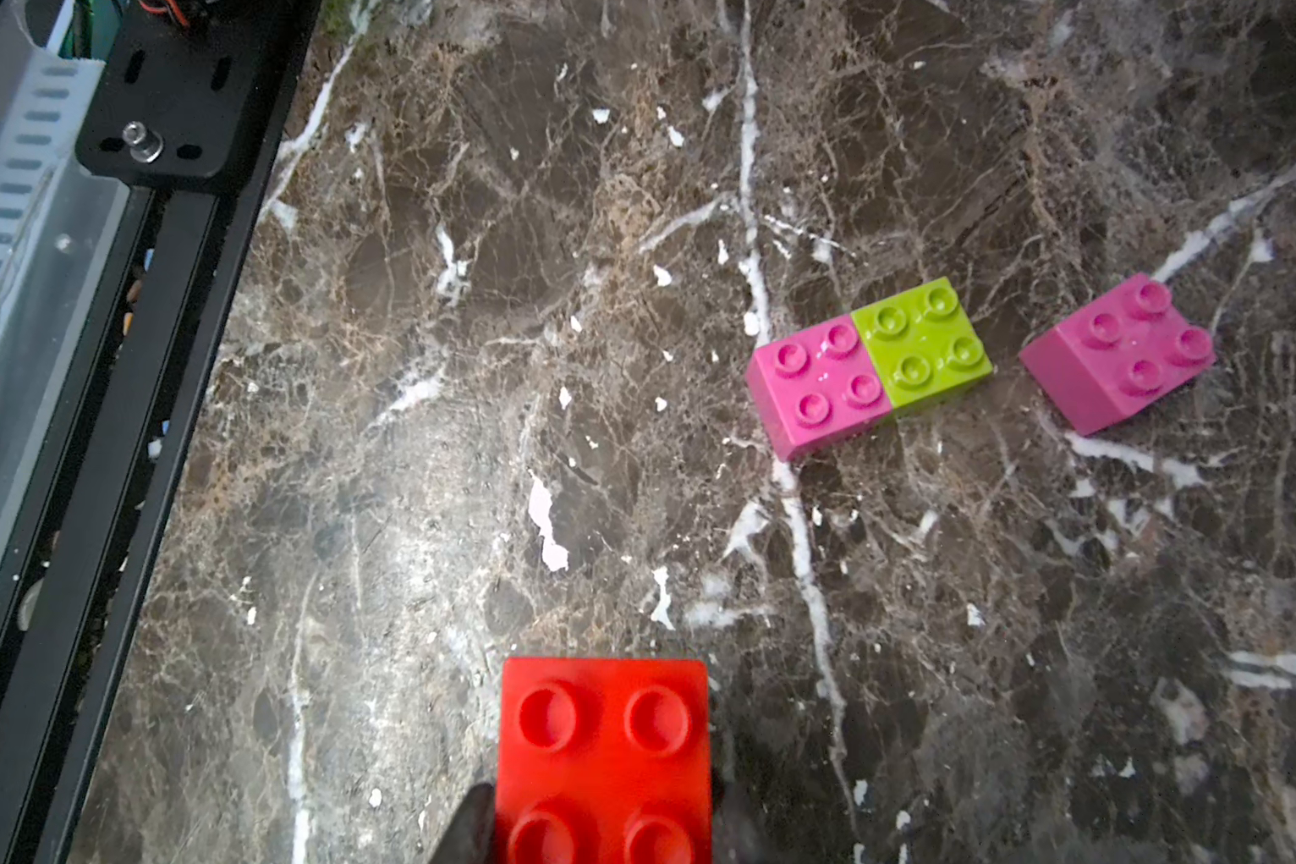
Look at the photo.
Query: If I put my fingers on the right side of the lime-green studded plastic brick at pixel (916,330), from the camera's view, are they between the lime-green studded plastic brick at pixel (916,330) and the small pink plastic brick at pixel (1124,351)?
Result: yes
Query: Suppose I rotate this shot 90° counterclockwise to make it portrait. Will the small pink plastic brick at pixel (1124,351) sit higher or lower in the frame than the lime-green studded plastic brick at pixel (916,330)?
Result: higher
